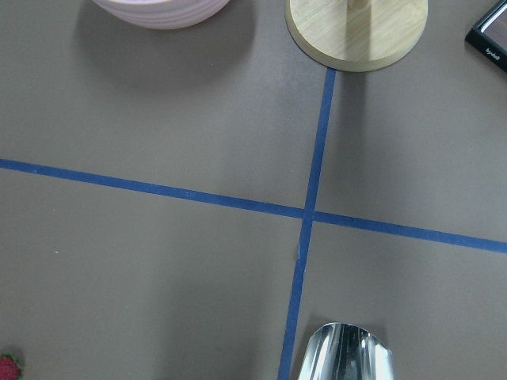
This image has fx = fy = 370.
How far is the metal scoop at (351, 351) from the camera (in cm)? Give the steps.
True span ≈ 7.7 cm
Endpoints: (306, 351), (390, 351)
Apparent span = 390 - 306 = 84 px
Depth = focal length * true span / apparent span = 370 * 7.7 / 84 = 33.9 cm
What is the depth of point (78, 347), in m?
0.35
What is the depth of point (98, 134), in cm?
39.3
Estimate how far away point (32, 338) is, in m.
0.36
